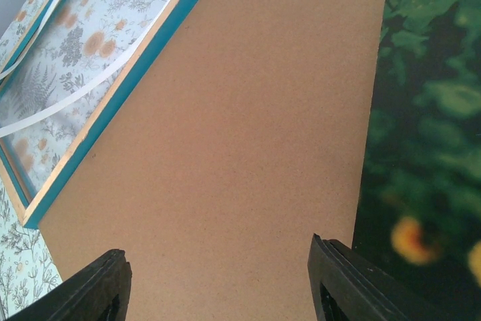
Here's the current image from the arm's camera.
By how much should the gripper move forward to bring its tips level with the brown backing board at 218,173 (m)? Leave out the unit.
0.144
How big is the sideways gap from the hand to the brown backing board at 218,173, and which way (m)?
left by 0.001
